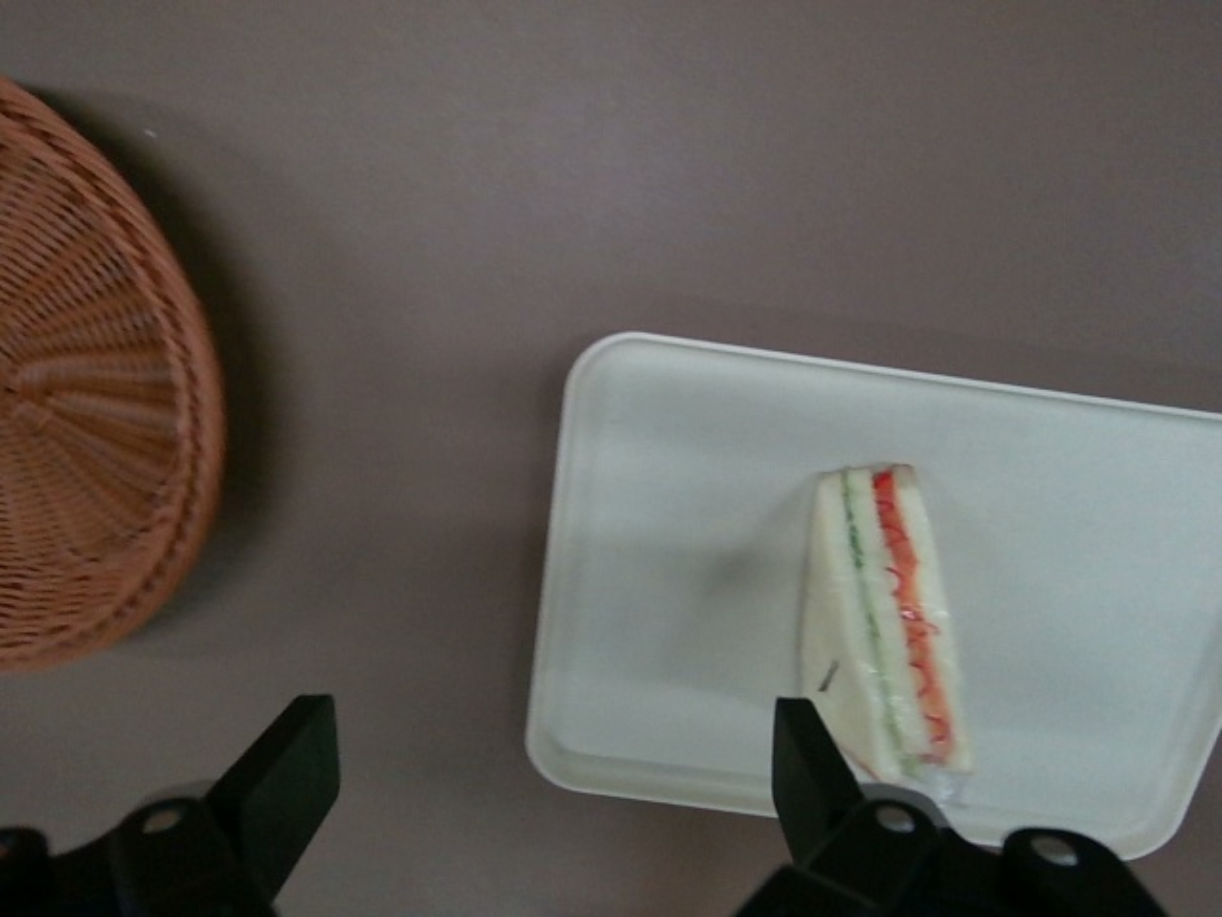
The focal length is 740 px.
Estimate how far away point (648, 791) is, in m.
0.432
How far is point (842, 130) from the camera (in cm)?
33.6
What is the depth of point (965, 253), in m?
0.348
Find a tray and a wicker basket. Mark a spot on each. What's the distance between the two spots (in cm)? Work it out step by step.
Tray: pixel (1075, 507), depth ≈ 38.0 cm
Wicker basket: pixel (111, 421), depth ≈ 37.2 cm
Difference across the image ≈ 49.5 cm
Depth difference = 38.0 - 37.2 = 0.8 cm
Total distance = √(difference across the image² + depth difference²) = √(49.5² + 0.8²) = 49.5 cm
